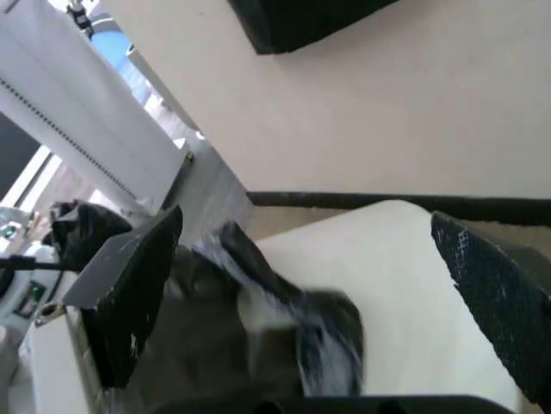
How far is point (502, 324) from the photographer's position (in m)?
0.085

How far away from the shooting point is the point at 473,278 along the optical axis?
0.318ft

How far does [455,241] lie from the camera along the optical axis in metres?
0.105

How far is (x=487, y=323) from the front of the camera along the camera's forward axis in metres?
0.092

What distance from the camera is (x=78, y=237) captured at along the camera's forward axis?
110.5 centimetres

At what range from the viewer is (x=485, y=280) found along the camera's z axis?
0.297 ft

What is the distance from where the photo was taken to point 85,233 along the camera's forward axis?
1.132 meters

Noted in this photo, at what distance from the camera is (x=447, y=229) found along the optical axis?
11.0 cm
